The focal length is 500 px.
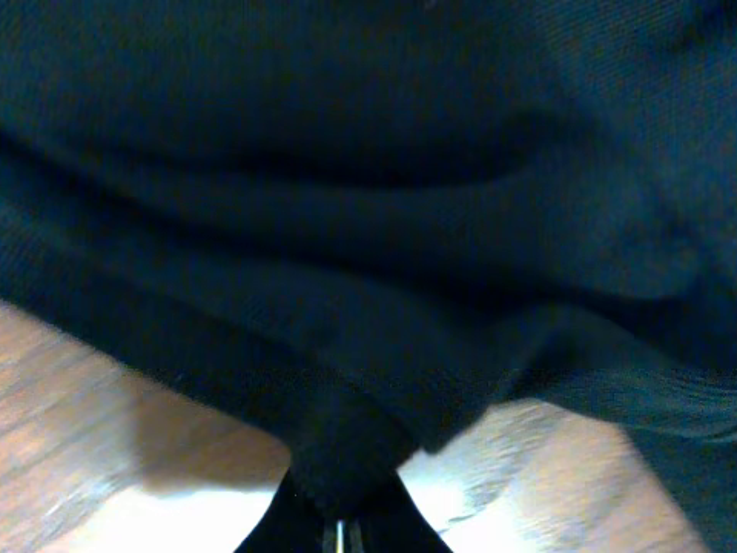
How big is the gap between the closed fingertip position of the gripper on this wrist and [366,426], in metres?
0.013

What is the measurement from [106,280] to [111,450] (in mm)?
35

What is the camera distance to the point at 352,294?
92mm

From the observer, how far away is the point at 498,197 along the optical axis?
0.093m

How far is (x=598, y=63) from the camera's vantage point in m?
0.093

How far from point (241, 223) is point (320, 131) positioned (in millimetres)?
22

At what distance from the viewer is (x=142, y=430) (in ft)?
0.311

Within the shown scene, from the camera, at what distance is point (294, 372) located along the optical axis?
0.092 metres

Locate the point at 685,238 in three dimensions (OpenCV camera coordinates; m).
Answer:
(0.061, -0.007, 0.099)

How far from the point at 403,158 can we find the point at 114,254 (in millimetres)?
56

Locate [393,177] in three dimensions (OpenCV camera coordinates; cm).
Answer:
(0.5, -1.8, 9.3)

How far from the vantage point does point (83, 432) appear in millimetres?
94

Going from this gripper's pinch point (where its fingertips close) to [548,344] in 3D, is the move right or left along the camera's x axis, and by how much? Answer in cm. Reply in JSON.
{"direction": "right", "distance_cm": 4.0}

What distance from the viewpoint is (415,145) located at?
9.3 cm

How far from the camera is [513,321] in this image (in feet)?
0.311

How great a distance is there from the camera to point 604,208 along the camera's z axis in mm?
96

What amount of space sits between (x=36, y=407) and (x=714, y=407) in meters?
0.128

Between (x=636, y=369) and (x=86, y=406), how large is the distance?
10.4 centimetres

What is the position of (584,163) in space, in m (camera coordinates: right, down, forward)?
(0.040, -0.021, 0.095)

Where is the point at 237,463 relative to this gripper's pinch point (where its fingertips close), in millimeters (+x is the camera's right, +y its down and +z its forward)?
(-20, 3, 3)

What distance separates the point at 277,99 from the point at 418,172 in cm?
2.9
